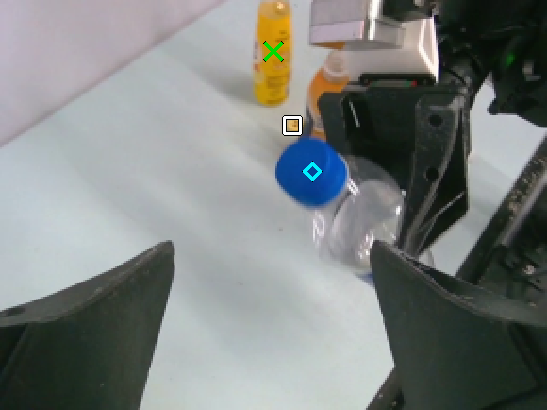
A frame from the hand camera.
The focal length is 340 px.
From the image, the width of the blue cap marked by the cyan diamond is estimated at 3.4 centimeters.
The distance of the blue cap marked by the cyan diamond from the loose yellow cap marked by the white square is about 46.9 centimeters.
